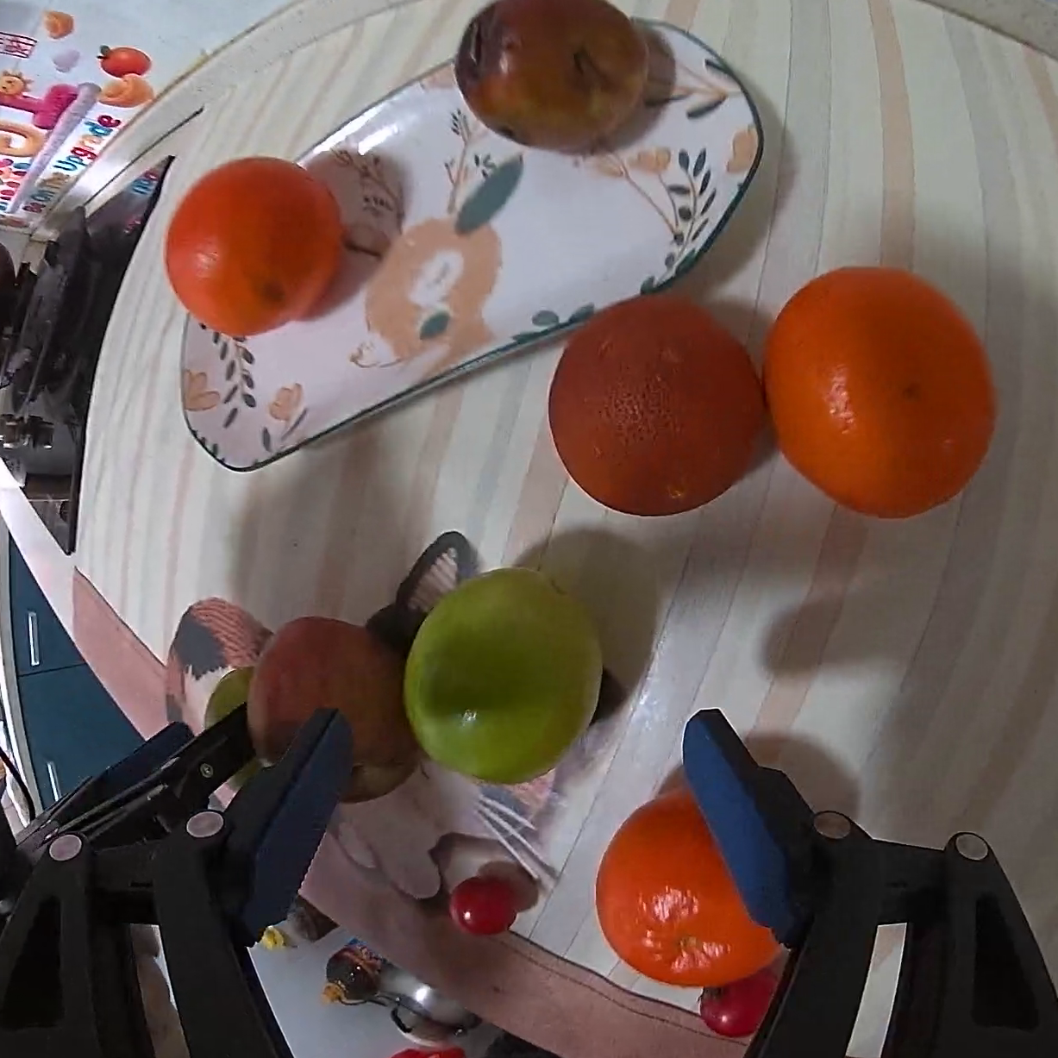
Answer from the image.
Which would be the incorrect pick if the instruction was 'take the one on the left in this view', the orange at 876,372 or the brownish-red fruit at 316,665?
the orange
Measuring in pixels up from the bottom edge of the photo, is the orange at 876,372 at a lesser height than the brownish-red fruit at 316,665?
no
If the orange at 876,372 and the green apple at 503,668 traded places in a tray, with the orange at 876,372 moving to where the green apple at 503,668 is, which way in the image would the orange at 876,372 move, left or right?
left
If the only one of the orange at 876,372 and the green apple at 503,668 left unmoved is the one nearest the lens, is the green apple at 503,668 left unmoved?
no
